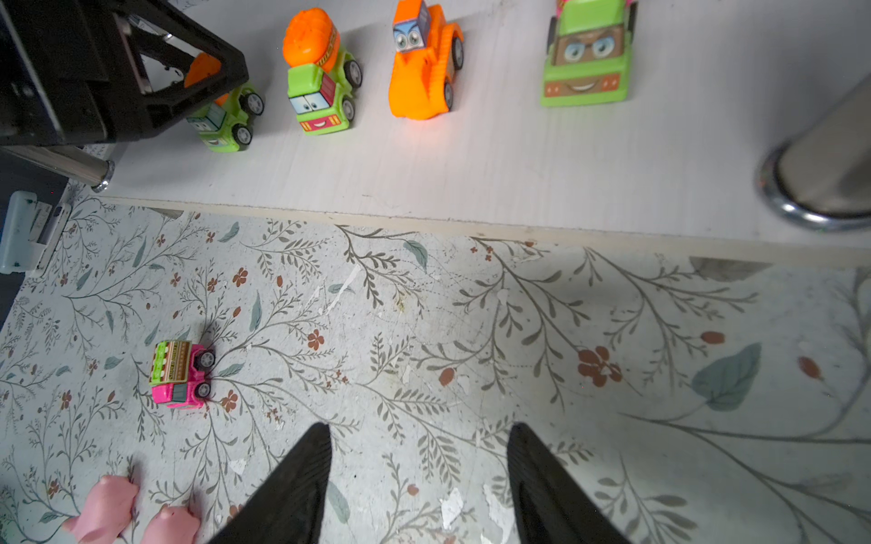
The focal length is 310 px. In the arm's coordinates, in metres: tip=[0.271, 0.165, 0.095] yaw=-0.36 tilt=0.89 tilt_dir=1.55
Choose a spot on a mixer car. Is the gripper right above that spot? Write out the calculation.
Mixer car: pixel (320, 89)
Where the gripper would land: (476, 415)
Gap right in the image ≈ -0.048 m
Gap up in the image ≈ 0.145 m
Image right, in the arm's axes = (cos(yaw), sin(yaw)) = (cos(-0.36), sin(-0.36)) = (0.936, -0.352)
Image up, in the arm's axes = (-sin(yaw), cos(yaw)) = (0.352, 0.936)
Move = gap right × image right + gap up × image up = -0.048 × (0.936, -0.352) + 0.145 × (0.352, 0.936) = (0.006, 0.153) m
New position = tip + move = (0.271, 0.165) + (0.006, 0.153) = (0.277, 0.318) m
Distance to move = √(0.006² + 0.153²) = 0.153 m
Lined up (within 0.02 m)? 0.153 ≥ 0.02, so no
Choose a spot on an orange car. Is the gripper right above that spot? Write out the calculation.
Orange car: pixel (424, 70)
Where the gripper would land: (476, 415)
Gap right in the image ≈ 0.006 m, after correcting for the viewing angle (in raw pixels, the point is left of the landing spot)
Gap up in the image ≈ 0.137 m
Image right, in the arm's axes = (cos(yaw), sin(yaw)) = (cos(-0.36), sin(-0.36)) = (0.936, -0.352)
Image up, in the arm's axes = (-sin(yaw), cos(yaw)) = (0.352, 0.936)
Move = gap right × image right + gap up × image up = 0.006 × (0.936, -0.352) + 0.137 × (0.352, 0.936) = (0.054, 0.126) m
New position = tip + move = (0.271, 0.165) + (0.054, 0.126) = (0.325, 0.291) m
Distance to move = √(0.054² + 0.126²) = 0.137 m
Lined up (within 0.02 m)? 0.137 ≥ 0.02, so no
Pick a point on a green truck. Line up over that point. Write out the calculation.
Green truck: pixel (586, 57)
Where the gripper would land: (476, 415)
Gap right in the image ≈ 0.066 m
Gap up in the image ≈ 0.115 m
Image right, in the arm's axes = (cos(yaw), sin(yaw)) = (cos(-0.36), sin(-0.36)) = (0.936, -0.352)
Image up, in the arm's axes = (-sin(yaw), cos(yaw)) = (0.352, 0.936)
Move = gap right × image right + gap up × image up = 0.066 × (0.936, -0.352) + 0.115 × (0.352, 0.936) = (0.102, 0.084) m
New position = tip + move = (0.271, 0.165) + (0.102, 0.084) = (0.373, 0.249) m
Distance to move = √(0.102² + 0.084²) = 0.132 m
Lined up before moving (within 0.02 m)? 0.132 ≥ 0.02, so no
